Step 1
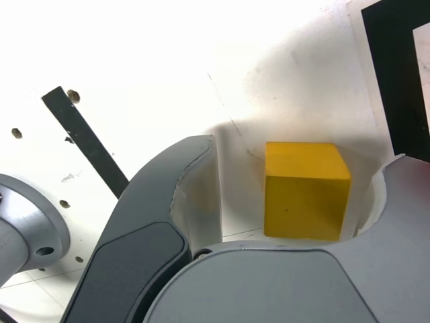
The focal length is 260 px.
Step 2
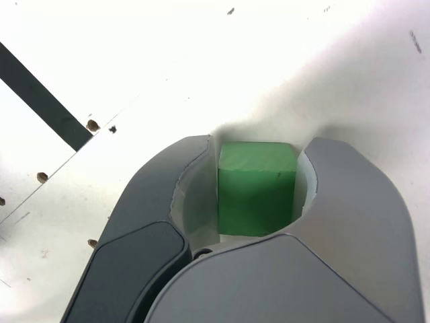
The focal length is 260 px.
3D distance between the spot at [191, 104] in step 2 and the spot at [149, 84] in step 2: 2.8 cm
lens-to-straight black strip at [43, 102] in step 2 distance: 17.2 cm
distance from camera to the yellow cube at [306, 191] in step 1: 12.7 cm
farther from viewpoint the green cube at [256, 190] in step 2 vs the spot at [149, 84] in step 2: The spot at [149, 84] in step 2
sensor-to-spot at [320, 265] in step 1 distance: 5.6 cm
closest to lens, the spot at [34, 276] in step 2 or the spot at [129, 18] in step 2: The spot at [129, 18] in step 2
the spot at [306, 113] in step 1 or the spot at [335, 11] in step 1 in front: The spot at [335, 11] in step 1
